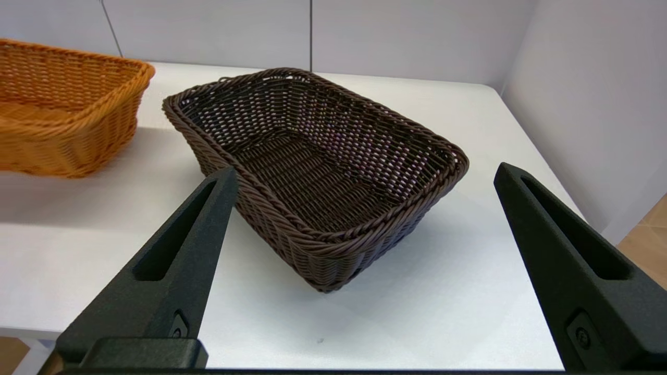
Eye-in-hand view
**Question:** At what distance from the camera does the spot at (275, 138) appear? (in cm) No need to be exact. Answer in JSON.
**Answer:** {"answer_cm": 46}

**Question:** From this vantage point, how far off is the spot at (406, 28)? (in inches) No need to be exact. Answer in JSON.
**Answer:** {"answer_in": 24}

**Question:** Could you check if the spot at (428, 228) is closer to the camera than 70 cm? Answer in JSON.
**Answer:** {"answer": true}

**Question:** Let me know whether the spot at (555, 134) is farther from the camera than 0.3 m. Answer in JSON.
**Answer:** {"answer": true}

